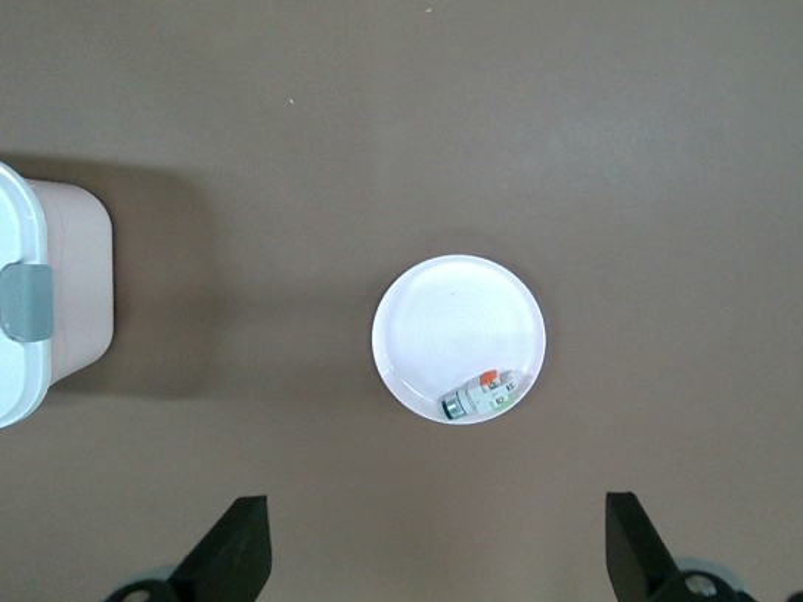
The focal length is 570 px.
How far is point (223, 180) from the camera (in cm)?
60.6
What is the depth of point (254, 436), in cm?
65.2
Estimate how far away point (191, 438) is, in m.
0.65
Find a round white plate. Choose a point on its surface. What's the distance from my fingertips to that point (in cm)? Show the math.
Where the fingertips would meet: pixel (438, 505), depth ~ 16.4 cm
Round white plate: pixel (458, 317), depth ~ 61.8 cm
Ahead = object depth - fingertip depth = 61.8 - 16.4 = 45.4 cm
Right of the fingertips ~ -0.8 cm
Down from the fingertips ~ -3.8 cm
Straight-line distance = sqrt(ahead**2 + right**2 + down**2) = sqrt(45.4**2 + (-0.8)**2 + (-3.8)**2) = 45.6 cm
